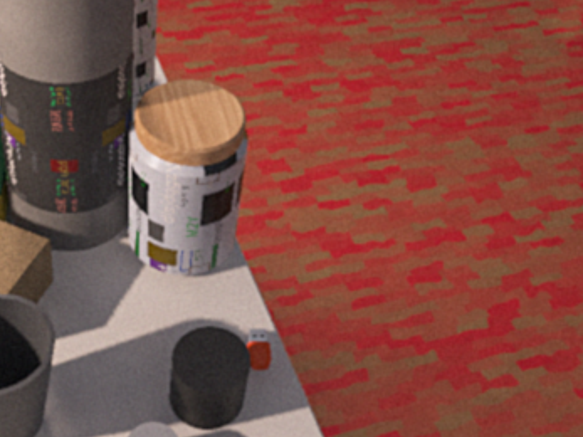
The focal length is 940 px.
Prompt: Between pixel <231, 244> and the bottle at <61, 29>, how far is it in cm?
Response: 21 cm

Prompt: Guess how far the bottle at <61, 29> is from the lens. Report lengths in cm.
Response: 53 cm

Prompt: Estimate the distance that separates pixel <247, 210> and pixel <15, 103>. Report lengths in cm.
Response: 103 cm

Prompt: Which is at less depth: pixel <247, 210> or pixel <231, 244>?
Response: pixel <231, 244>

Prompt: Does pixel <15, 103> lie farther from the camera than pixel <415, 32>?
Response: no

